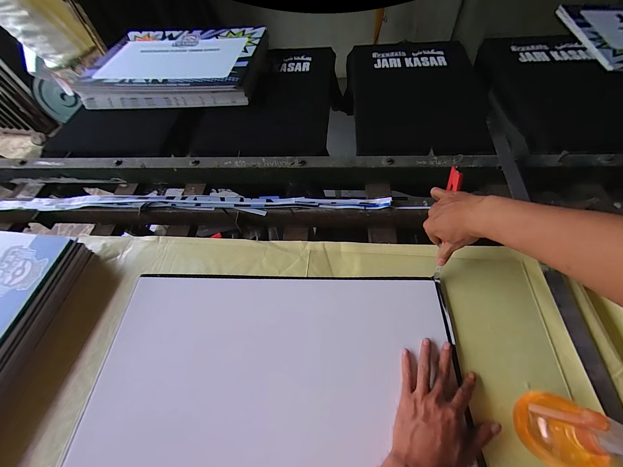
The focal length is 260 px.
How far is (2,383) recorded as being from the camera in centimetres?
41.8

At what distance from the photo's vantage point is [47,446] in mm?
403

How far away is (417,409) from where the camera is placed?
1.200 feet

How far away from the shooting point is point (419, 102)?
0.802 meters

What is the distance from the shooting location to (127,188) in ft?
2.403

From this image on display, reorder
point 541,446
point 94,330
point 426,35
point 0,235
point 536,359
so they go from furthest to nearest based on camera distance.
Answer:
point 426,35
point 0,235
point 94,330
point 536,359
point 541,446

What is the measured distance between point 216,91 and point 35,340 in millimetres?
781

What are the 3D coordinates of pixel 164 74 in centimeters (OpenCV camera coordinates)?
(-48.6, -52.5, 86.3)

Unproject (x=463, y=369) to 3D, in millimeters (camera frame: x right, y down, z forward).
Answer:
(246, 219, 422)

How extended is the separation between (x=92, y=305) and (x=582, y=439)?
2.630 ft

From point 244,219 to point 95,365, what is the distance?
369 millimetres

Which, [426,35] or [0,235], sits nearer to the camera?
[0,235]

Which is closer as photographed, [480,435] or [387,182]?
[480,435]

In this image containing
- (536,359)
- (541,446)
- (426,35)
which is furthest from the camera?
(426,35)

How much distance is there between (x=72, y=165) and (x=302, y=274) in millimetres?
720

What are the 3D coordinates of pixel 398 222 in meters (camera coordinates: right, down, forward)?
(0.190, -0.024, 0.575)

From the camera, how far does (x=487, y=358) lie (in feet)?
1.403

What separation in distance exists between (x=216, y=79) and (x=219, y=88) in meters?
0.028

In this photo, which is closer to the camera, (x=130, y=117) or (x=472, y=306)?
(x=472, y=306)

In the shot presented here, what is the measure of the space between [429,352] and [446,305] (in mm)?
95

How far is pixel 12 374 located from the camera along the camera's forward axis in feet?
1.408

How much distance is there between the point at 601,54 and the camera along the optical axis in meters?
0.779

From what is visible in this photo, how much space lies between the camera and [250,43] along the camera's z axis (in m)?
0.935
